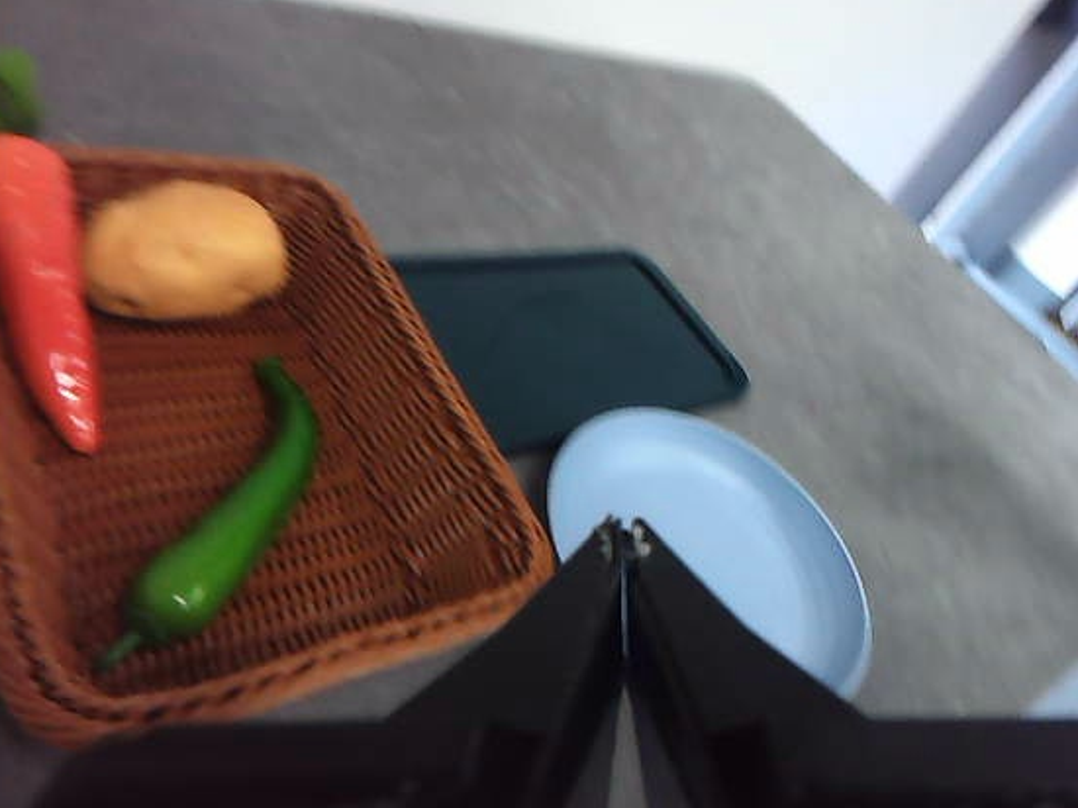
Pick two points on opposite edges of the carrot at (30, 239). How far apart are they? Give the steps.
Physical size ≈ 12.8 cm
Edge pixels: (17, 136), (56, 427)
Size in the image = √((56 − 17)² + (427 − 136)²) = 294 px
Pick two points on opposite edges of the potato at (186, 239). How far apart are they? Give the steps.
Physical size ≈ 6.5 cm
Edge pixels: (186, 181), (186, 318)
Size in the image = 318 − 181 = 137 px
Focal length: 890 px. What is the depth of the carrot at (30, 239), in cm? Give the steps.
Depth = focal length × physical size / size in the image = 890 × 12.8 / 294 = 38.7 cm
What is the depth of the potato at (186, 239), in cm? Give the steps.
Depth = focal length × physical size / size in the image = 890 × 6.5 / 137 = 42.2 cm
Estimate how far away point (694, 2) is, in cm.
106.2
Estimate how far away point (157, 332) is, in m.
0.434
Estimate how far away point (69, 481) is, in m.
0.360
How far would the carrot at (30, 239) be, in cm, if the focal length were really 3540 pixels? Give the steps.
Depth = focal length × physical size / size in the image = 3540 × 12.8 / 294 = 154.1 cm
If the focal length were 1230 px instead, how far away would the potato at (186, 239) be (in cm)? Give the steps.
Depth = focal length × physical size / size in the image = 1230 × 6.5 / 137 = 58.4 cm
